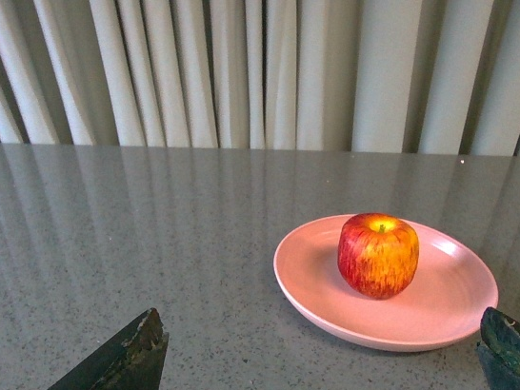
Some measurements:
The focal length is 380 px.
**Question:** Estimate the distance from the fingertips to the shallow pink plate at column 448, row 314. Report lengths in meters.
**Answer:** The shallow pink plate at column 448, row 314 is located 0.261 m from the end effector's fingertips.

